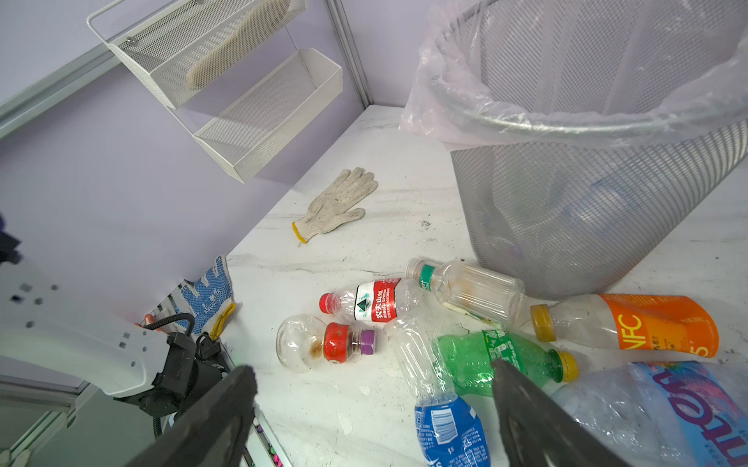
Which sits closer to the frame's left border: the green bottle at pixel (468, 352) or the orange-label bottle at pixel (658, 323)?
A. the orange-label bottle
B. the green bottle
B. the green bottle
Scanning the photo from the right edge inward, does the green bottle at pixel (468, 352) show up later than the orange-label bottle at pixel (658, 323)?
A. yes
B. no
A. yes
